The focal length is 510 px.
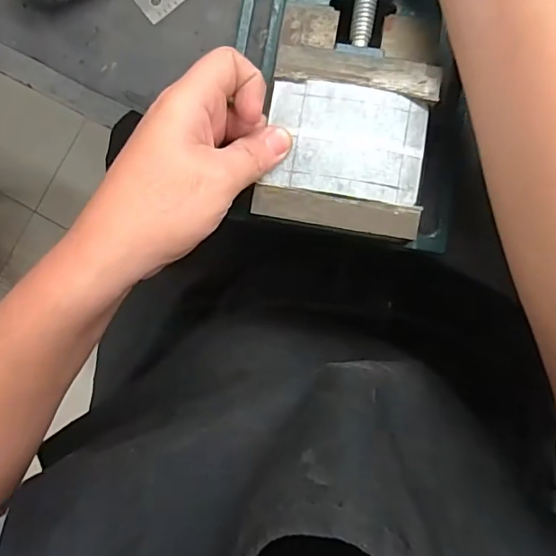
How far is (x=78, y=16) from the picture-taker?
13.83 inches

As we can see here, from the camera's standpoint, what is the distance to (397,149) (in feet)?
1.044

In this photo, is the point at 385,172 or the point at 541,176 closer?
the point at 541,176

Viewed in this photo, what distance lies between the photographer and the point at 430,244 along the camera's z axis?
0.363 meters

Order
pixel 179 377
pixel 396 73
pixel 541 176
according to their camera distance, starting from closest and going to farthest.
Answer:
pixel 541 176 < pixel 396 73 < pixel 179 377

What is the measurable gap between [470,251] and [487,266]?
0.014 metres

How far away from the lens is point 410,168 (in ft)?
1.058

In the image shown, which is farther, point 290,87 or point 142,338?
point 142,338

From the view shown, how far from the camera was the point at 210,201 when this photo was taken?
10.39 inches

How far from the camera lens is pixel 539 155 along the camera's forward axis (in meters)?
0.272

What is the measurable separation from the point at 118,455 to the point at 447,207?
0.261 m

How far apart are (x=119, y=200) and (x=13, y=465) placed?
0.182 metres

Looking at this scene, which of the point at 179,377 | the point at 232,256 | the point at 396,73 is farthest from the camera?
the point at 232,256

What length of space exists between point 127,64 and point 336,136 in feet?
0.559

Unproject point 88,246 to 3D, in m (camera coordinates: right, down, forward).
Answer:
(-0.098, -0.017, 0.254)

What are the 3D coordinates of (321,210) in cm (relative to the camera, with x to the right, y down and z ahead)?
(2.5, -4.3, 31.8)

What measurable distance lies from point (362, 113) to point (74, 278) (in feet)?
0.639

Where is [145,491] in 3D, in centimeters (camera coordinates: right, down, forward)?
(-6.1, 9.4, 23.9)

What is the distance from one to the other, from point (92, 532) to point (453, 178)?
0.298 metres

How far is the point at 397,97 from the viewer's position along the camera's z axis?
0.315 metres

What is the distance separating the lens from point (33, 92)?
1089mm

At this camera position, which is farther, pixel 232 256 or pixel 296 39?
pixel 232 256

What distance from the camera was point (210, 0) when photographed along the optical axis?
13.91 inches
